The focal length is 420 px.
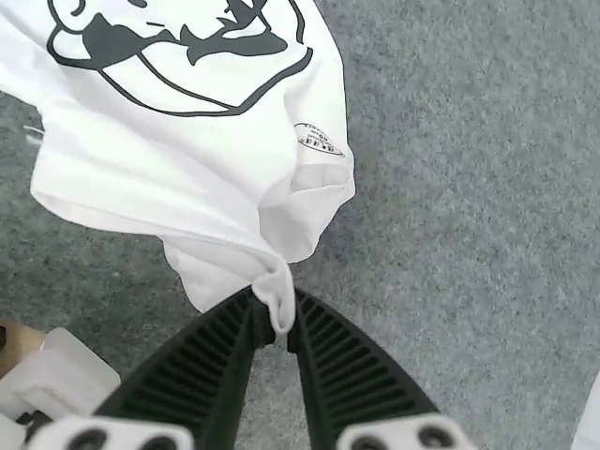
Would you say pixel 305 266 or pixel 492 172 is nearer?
pixel 305 266

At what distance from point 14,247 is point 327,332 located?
7.07 inches

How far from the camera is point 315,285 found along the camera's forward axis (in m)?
0.288

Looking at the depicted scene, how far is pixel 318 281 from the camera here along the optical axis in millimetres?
289

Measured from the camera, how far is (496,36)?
354 millimetres

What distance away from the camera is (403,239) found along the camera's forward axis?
32.2cm

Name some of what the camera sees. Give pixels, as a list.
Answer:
- small label (314, 138)

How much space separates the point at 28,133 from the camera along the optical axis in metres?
0.207

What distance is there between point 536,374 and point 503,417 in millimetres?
56

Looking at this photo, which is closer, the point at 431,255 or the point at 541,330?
the point at 431,255

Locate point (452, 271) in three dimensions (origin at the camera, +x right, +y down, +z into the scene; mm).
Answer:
(118, 38, 348)

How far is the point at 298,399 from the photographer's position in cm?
28.9

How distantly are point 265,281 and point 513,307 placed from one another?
1.084ft

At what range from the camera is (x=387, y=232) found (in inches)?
12.38

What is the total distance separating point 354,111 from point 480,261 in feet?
0.569

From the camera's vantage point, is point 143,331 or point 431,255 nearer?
point 143,331

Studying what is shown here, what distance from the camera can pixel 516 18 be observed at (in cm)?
36.3

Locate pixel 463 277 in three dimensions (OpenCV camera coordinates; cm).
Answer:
(12.9, 4.3, 35.4)
